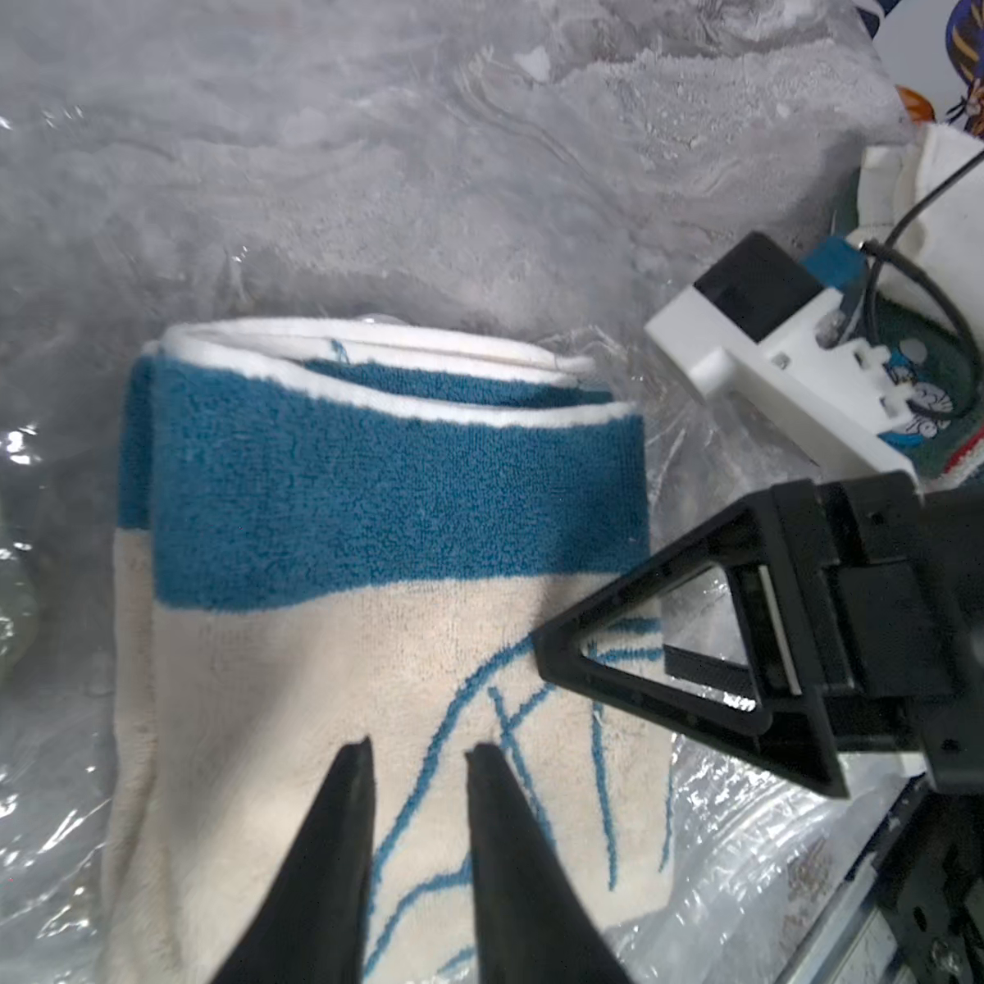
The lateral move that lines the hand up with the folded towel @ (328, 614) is 3 cm left.
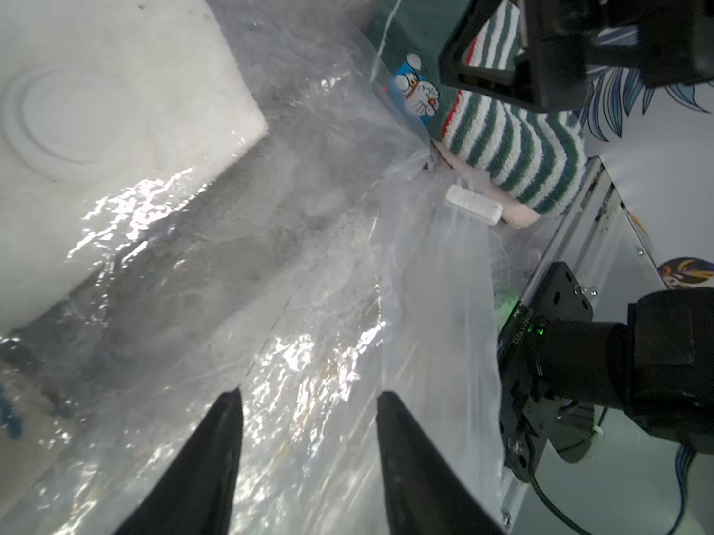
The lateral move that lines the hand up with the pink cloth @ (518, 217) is 19 cm right.
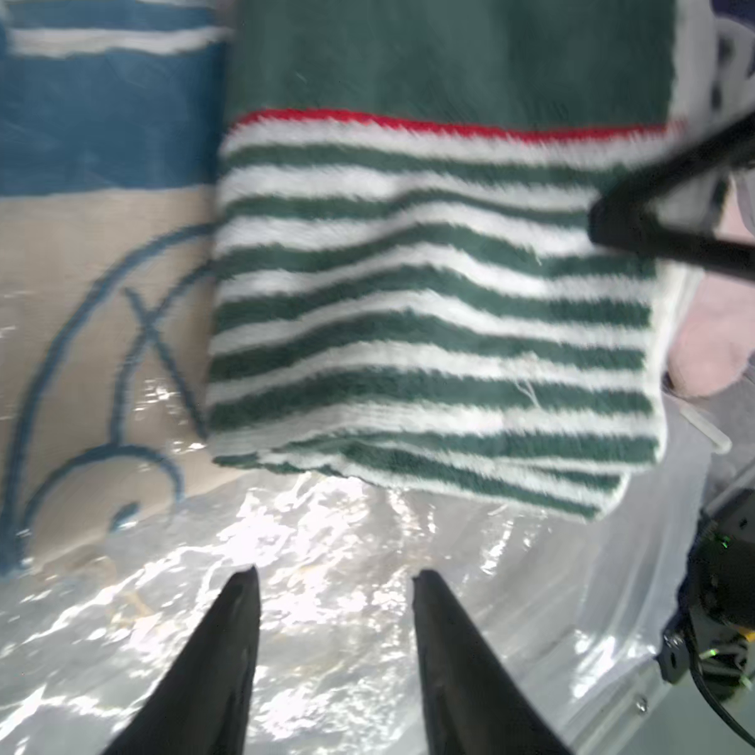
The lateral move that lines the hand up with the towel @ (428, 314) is 3 cm right.
